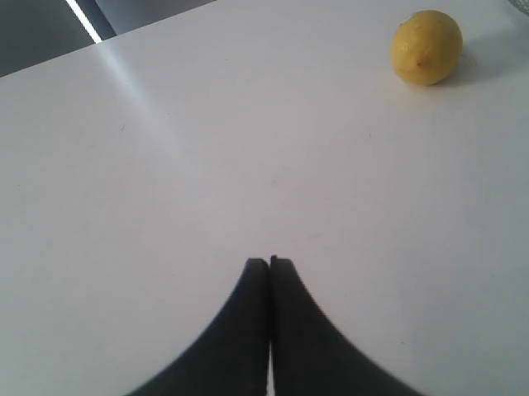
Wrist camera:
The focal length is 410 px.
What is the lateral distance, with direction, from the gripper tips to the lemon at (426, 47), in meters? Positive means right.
+0.125
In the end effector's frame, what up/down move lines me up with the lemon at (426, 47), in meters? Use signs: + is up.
+0.056
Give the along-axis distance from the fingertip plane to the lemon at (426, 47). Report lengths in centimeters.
23.4
